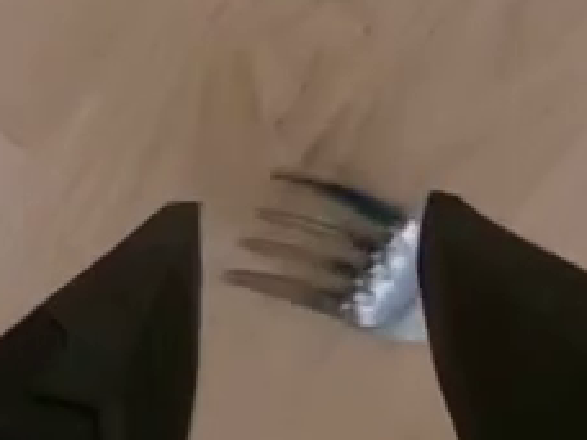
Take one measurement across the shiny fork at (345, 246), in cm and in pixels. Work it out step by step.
True span ≈ 2.8 cm
Edges: (322, 312), (365, 191)
Span in the image = √((365 − 322)² + (312 − 191)²) = 128 px
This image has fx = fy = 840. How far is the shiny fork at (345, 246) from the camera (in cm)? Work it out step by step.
Depth = focal length × true span / span in the image = 840 × 2.8 / 128 = 18.4 cm
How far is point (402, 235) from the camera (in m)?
0.181
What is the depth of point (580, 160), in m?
0.186
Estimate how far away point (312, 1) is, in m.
0.171
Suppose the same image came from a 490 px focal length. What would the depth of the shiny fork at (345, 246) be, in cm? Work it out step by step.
Depth = focal length × true span / span in the image = 490 × 2.8 / 128 = 10.7 cm
